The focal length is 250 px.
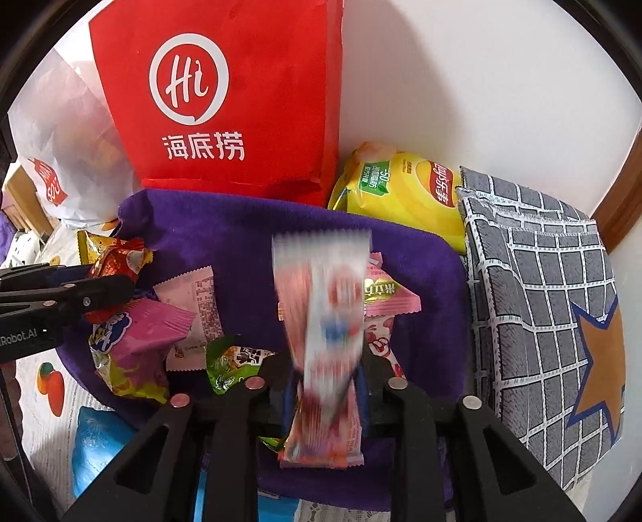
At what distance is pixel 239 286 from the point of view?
0.196m

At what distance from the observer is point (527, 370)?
117 millimetres

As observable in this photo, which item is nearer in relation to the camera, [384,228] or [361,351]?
[361,351]

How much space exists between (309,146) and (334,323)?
128 millimetres

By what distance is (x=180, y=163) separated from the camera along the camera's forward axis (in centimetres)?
19.2

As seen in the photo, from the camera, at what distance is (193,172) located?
0.201 meters

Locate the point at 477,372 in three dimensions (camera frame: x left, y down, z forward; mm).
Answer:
(-119, 78, 157)

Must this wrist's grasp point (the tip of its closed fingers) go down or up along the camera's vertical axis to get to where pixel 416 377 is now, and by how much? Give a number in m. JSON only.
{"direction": "down", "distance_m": 0.033}

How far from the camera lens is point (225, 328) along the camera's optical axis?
0.580ft

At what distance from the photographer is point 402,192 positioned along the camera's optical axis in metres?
0.212

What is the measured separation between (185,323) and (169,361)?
0.201 feet

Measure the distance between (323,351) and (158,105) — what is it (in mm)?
230

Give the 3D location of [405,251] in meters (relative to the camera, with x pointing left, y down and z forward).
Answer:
(-0.065, -0.017, 0.196)

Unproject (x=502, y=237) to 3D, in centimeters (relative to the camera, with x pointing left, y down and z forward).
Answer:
(-14.7, -3.0, 16.7)

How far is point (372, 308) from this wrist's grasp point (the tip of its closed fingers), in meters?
0.030

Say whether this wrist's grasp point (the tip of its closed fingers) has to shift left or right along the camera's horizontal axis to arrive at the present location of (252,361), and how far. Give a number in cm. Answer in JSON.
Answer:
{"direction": "left", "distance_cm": 3.9}

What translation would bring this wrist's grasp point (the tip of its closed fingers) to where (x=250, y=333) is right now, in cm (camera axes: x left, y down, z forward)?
(5.8, 0.8, 4.7)

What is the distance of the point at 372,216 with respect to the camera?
0.210 metres

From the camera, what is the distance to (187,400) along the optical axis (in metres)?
0.065

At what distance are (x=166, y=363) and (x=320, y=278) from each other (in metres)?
0.133

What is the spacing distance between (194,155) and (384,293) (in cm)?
19.8

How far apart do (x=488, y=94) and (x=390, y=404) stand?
0.984ft

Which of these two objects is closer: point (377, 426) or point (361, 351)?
point (377, 426)

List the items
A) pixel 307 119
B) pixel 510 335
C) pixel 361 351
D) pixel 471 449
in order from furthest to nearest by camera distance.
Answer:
pixel 307 119
pixel 510 335
pixel 361 351
pixel 471 449

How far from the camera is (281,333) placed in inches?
6.96

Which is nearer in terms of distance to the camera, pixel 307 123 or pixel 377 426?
pixel 377 426

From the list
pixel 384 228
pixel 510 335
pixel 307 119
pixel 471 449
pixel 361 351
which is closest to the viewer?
pixel 471 449
